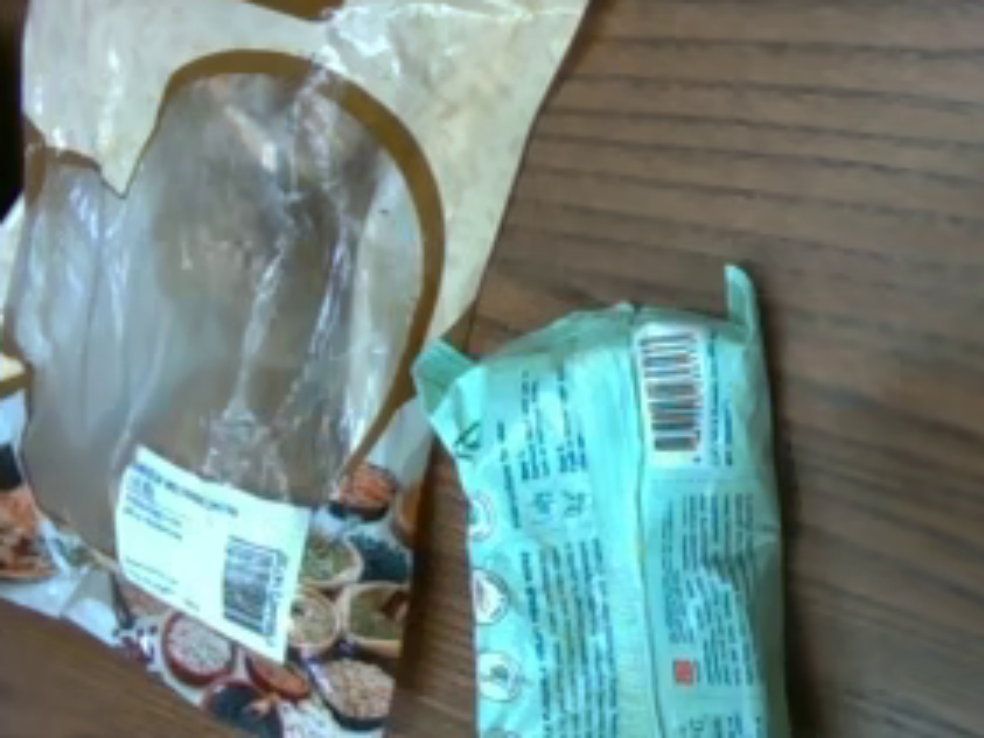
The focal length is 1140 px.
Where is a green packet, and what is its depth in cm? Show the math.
Location: (600, 428)
Endpoints: (478, 614), (778, 561)
Apparent span = sqrt((778 - 478)^2 + (614 - 561)^2) = 305 px
True span ≈ 6.5 cm
Depth = focal length * true span / apparent span = 1140 * 6.5 / 305 = 24.3 cm
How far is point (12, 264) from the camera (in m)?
0.29
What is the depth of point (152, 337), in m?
0.26
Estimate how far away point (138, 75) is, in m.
0.25
